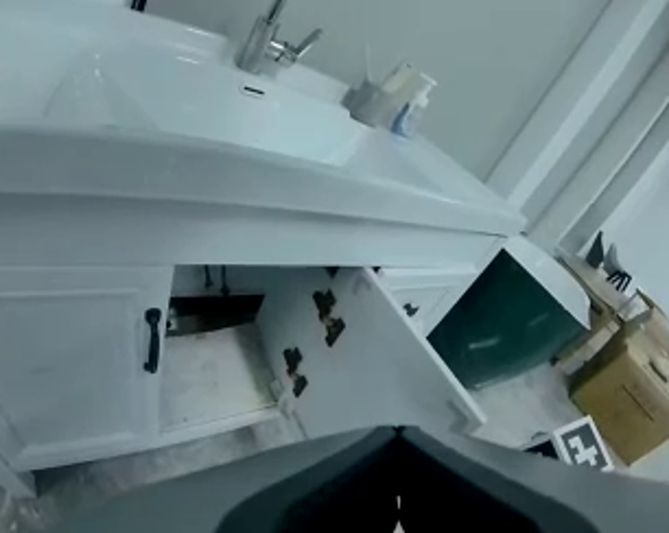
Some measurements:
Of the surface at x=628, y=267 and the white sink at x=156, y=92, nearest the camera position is the white sink at x=156, y=92.
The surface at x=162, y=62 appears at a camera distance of 50 cm.
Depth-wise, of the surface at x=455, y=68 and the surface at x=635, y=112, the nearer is the surface at x=455, y=68.
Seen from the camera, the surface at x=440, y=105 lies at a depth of 112 cm.
